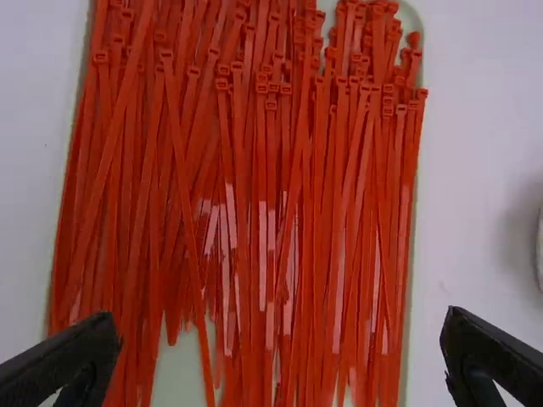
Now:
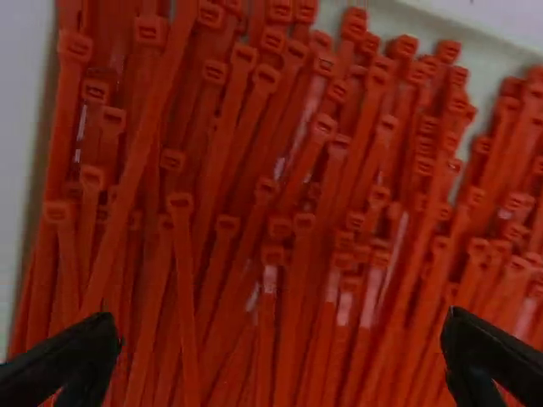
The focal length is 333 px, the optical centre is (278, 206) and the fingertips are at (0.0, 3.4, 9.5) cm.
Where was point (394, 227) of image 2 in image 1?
[291, 75]
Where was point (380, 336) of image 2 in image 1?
[294, 151]
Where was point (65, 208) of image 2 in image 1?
[105, 52]
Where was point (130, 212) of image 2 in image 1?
[139, 59]
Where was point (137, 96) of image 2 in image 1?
[139, 1]
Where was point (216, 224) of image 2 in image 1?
[188, 71]
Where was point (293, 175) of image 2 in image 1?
[227, 43]
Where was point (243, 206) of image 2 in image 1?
[202, 62]
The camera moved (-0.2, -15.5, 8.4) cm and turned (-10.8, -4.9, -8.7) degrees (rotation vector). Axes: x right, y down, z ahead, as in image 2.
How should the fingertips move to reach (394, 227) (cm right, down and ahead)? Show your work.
In image 1: (291, 75)
Lens distortion: small
Corrected for the turn = (291, 75) rotated by (10.8, 4.9, 8.7) degrees = (349, 0)
Disparity in y = 0 - 227 = -227 px
Pixels from centre = 0 - 206 = -206 px
Depth = (focal length * move down - pixels from centre * move ahead) / disparity = (333 * (-15.5) - (-206) * 8.4) / (-227) = (-5161.5 - (-1730.4)) / (-227) = -3431.1 / (-227) = 15.1 cm
Right of the camera = (x - centre x) * depth / focal length = (394 - 278) * 15.1 / 333 = 5.3 cm
Down from the camera = (y - centre y) * depth / focal length = (227 - 206) * 15.1 / 333 = 1.0 cm
Offset = (right, down, depth) - fingertips = (5.3, 1.0, 15.1) - (0.0, 3.4, 9.5) = (5.3, -2.4, 5.6) cm
Between the fingers? no
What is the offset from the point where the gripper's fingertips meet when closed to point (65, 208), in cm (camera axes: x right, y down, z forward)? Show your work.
In image 1: (105, 52)
Lens distortion: small
Corrected for the turn = (105, 52) rotated by (10.8, 4.9, 8.7) degrees = (153, -50)
Disparity in y = -50 - 208 = -258 px
Pixels from centre = -50 - 206 = -256 px
Depth = (focal length * move down - pixels from centre * move ahead) / disparity = (333 * (-15.5) - (-256) * 8.4) / (-258) = (-5161.5 - (-2150.4)) / (-258) = -3011.1 / (-258) = 11.7 cm
Right of the camera = (x - centre x) * depth / focal length = (65 - 278) * 11.7 / 333 = -7.5 cm
Down from the camera = (y - centre y) * depth / focal length = (208 - 206) * 11.7 / 333 = 0.1 cm
Offset = (right, down, depth) - fingertips = (-7.5, 0.1, 11.7) - (0.0, 3.4, 9.5) = (-7.5, -3.3, 2.2) cm
Between the fingers? no
